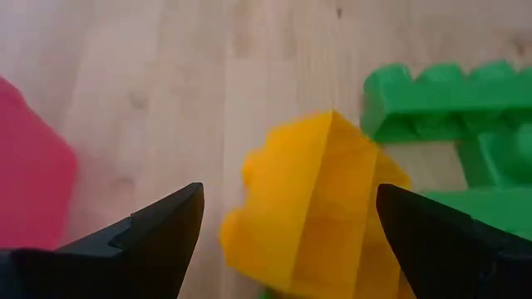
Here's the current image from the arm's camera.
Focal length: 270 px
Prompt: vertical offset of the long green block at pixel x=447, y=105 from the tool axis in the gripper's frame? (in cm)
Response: Go 3.3 cm up.

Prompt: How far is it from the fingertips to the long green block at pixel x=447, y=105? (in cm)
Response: Distance is 8.6 cm.

